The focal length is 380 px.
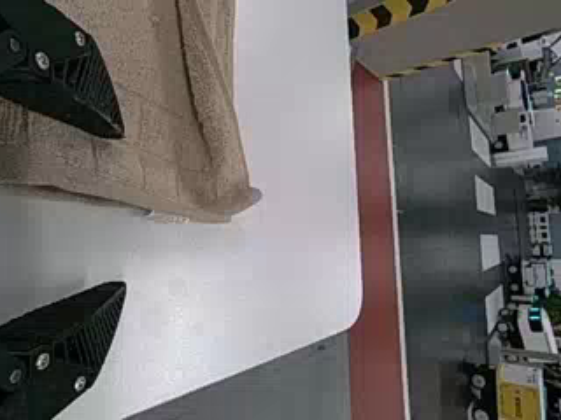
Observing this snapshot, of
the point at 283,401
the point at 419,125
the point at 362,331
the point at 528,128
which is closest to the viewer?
the point at 283,401

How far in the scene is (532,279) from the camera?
7949 mm

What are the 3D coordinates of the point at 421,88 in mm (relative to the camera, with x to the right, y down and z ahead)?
(1457, -1264, 3985)

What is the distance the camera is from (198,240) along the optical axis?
25.2 cm

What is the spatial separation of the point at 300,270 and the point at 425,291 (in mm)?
3450

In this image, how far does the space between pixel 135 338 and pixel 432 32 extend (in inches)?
98.78

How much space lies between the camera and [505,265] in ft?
26.05

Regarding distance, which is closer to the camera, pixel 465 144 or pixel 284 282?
pixel 284 282

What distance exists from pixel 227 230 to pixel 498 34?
2634mm

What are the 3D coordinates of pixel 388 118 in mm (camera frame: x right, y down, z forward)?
(856, -735, 3064)

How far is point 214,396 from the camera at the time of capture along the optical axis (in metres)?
1.34

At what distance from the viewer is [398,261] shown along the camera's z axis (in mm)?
2973

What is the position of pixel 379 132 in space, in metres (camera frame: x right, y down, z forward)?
(0.741, -0.587, 2.889)

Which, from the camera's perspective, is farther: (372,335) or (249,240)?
(372,335)

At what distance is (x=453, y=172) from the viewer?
4.81 meters

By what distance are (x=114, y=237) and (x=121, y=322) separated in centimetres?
4.7

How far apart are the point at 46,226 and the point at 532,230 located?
51.597ft

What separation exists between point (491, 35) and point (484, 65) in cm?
463.6

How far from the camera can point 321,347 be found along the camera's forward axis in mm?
1931

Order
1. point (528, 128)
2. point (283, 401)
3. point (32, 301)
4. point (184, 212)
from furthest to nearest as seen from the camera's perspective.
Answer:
point (528, 128)
point (283, 401)
point (184, 212)
point (32, 301)

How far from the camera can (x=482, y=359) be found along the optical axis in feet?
17.28

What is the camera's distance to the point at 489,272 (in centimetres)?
635.5

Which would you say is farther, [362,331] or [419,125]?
[419,125]
